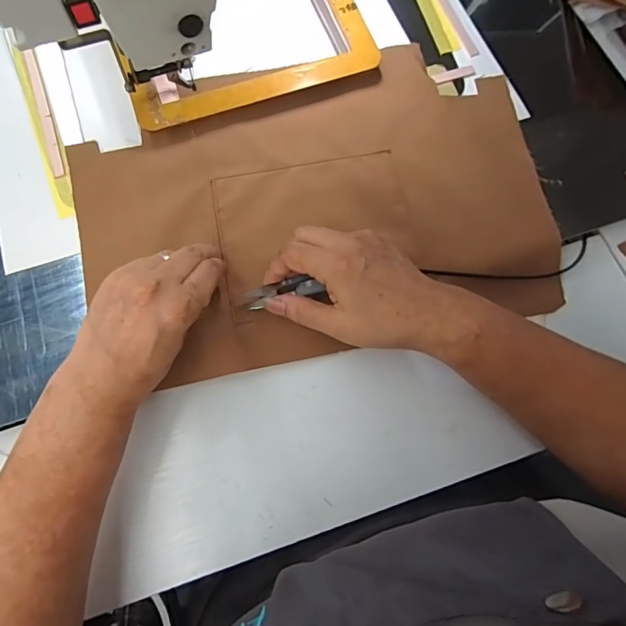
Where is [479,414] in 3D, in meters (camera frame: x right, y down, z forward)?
(0.132, 0.080, 0.383)

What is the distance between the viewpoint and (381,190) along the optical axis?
40.8 centimetres

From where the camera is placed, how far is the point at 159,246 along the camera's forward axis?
0.376 m

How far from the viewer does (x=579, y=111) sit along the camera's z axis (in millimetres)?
533

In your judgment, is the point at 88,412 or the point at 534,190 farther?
the point at 534,190

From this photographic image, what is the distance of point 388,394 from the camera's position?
15.27 inches

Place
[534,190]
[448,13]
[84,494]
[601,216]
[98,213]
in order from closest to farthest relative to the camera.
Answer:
[84,494], [98,213], [534,190], [448,13], [601,216]

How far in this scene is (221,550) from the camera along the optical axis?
0.348 meters

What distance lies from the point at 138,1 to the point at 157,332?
21.9cm

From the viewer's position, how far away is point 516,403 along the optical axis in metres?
0.329

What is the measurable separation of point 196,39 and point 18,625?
391 mm

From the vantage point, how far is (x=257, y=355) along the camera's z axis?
360 millimetres

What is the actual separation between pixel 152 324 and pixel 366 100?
297 millimetres

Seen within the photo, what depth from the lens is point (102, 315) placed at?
0.942 ft

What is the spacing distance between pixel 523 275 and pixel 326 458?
23.0 centimetres

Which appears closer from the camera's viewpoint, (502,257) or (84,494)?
(84,494)

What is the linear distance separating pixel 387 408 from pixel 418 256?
132 mm

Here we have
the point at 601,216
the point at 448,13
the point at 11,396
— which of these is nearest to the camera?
the point at 11,396

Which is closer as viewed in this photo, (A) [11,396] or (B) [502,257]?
(A) [11,396]

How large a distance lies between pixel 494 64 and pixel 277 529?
0.471 meters

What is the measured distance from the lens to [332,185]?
1.317ft

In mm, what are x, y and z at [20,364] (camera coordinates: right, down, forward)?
(-236, 41, 342)

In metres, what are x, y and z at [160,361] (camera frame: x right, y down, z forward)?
(-0.105, 0.033, 0.299)
